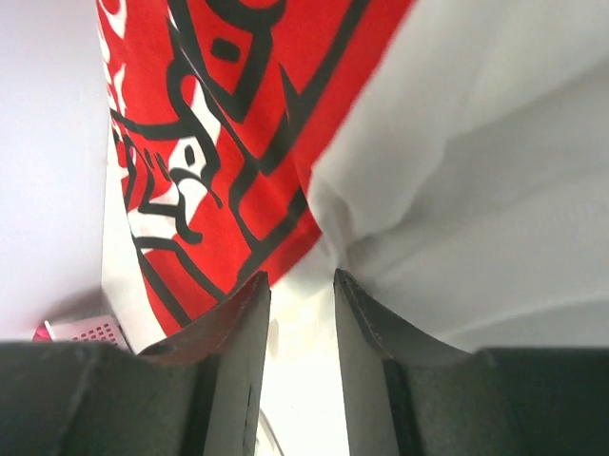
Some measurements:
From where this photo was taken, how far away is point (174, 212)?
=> 20.3 centimetres
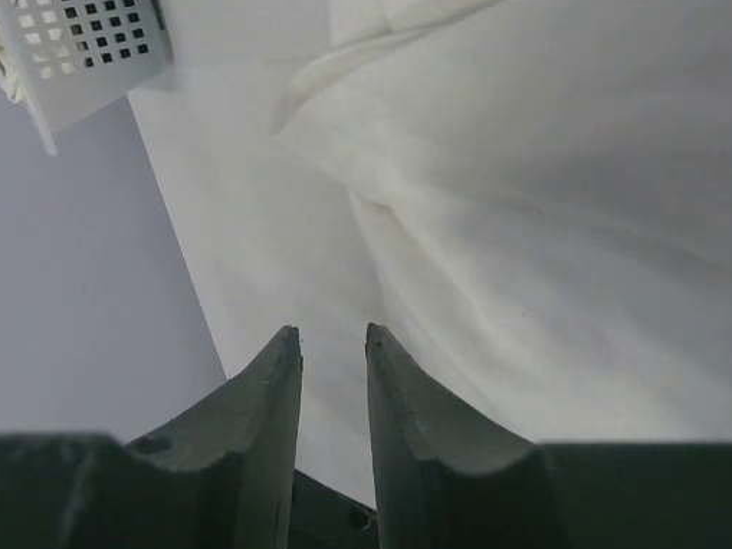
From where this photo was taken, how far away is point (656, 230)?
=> 12.7 centimetres
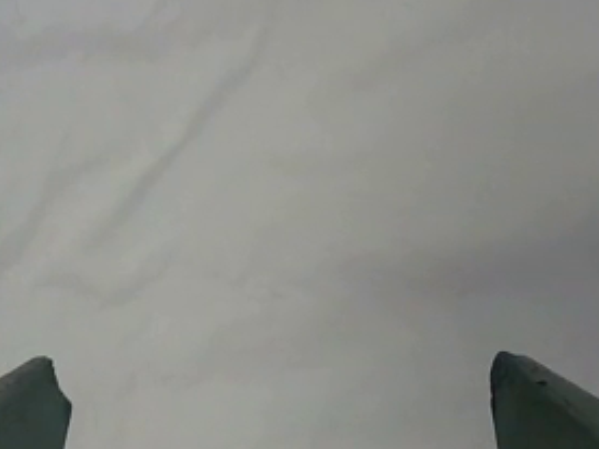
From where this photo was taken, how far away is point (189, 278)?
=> 30.9 centimetres
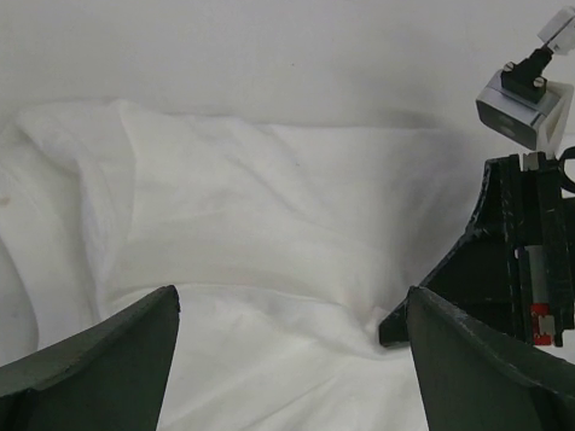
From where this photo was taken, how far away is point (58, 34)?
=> 28.4 centimetres
